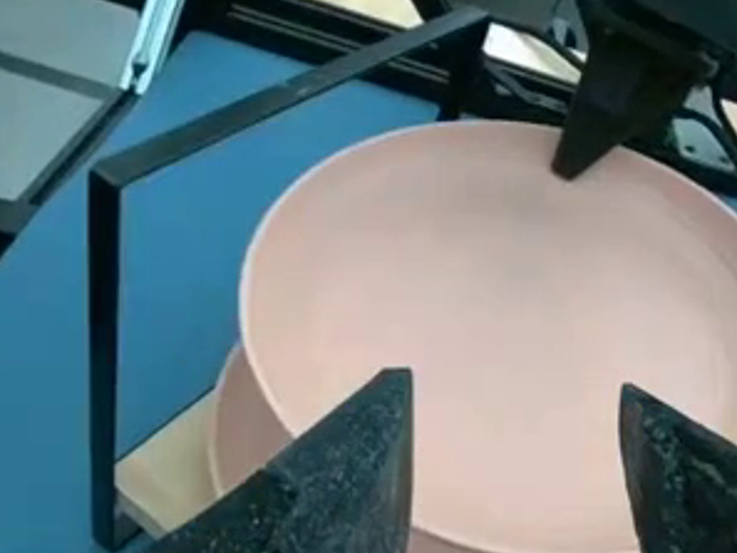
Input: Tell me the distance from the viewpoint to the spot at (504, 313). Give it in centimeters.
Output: About 29.0 centimeters
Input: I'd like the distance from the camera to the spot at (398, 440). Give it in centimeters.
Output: About 8.7 centimeters
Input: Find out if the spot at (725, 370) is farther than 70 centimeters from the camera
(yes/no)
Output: No
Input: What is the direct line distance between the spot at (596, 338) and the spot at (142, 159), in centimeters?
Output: About 16.4 centimeters
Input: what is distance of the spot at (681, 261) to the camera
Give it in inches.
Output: About 12.2 inches
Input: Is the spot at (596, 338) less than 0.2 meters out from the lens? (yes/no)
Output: No
